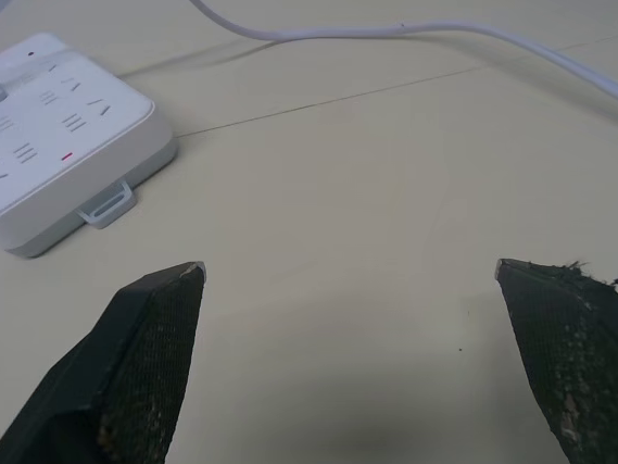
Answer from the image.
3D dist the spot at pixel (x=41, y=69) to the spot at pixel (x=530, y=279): 28.6 cm
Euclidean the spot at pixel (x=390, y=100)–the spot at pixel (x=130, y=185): 13.7 cm
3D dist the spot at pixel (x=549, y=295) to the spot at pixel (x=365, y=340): 6.2 cm
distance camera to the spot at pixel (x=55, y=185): 18.6 cm
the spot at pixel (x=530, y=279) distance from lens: 8.5 cm
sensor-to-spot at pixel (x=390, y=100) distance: 21.9 cm
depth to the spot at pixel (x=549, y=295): 7.8 cm
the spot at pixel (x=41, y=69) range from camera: 25.5 cm
